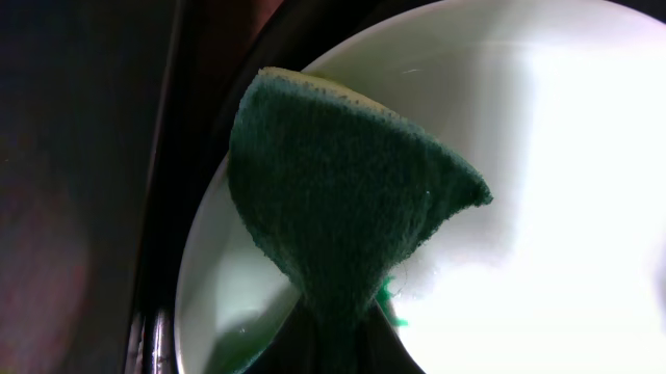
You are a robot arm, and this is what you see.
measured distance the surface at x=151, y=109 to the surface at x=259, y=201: 5 cm
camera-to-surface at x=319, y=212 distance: 7 cm
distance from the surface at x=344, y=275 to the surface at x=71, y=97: 9 cm
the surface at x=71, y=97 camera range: 9 cm
